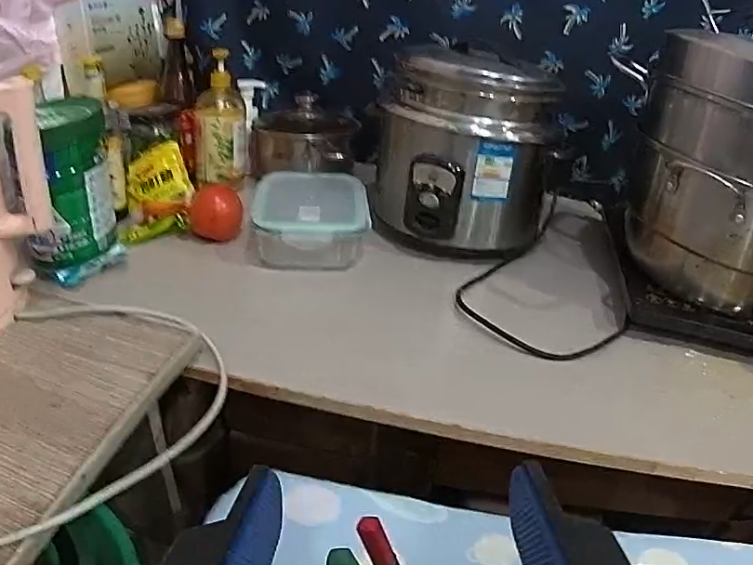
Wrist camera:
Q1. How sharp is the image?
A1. It is a little soft, but the main objects are still clear.

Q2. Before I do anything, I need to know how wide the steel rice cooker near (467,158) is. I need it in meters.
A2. about 0.23 meters

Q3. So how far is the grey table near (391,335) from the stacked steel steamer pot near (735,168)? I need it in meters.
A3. about 0.43 meters

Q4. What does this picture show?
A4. It shows a cluttered kitchen counter with cookware, bottles and food packets, seen from above a gripper's two fingertips.

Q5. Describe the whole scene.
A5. A pale counter stands against a dark blue wall covering with a palm tree pattern, holding a rice cooker, a steel steamer pot, a glass food container, a round red item and various bottles and packets. A wood-patterned surface with a pink appliance is at the left. At the bottom, two gripper fingers reach over a light blue patterned surface where a red and a green object can be seen.

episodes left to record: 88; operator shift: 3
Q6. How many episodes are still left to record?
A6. There are 88 episodes left to record.

